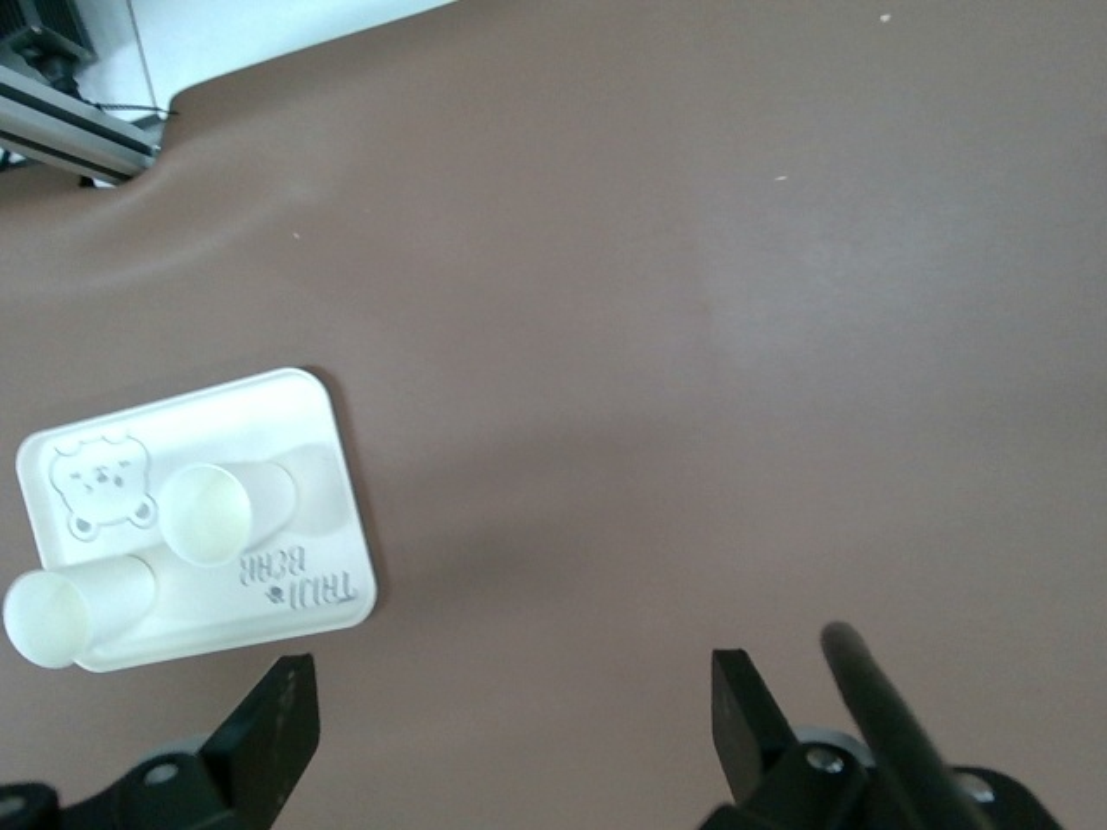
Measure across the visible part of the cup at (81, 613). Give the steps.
Actual span ≈ 6.7 cm
Endpoints: (73, 565), (88, 649)
Span in pixels = √((88 - 73)² + (649 - 565)²) = 85 px
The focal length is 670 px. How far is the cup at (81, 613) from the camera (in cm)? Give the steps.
Distance from the camera = focal length × actual span / span in pixels = 670 × 6.7 / 85 = 52.8 cm
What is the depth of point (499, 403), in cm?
52.9
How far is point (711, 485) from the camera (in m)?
0.507
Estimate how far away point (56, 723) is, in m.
0.621
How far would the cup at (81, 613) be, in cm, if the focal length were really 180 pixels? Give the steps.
Distance from the camera = focal length × actual span / span in pixels = 180 × 6.7 / 85 = 14.2 cm
